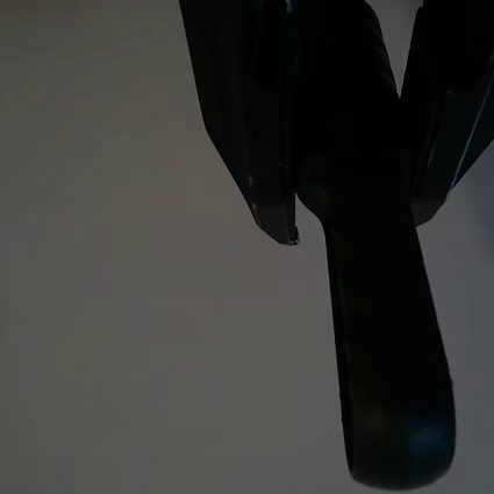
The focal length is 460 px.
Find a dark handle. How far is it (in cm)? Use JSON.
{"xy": [394, 374], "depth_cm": 5.7}
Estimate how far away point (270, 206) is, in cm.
8.0
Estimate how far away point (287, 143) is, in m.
0.070
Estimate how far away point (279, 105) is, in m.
0.064
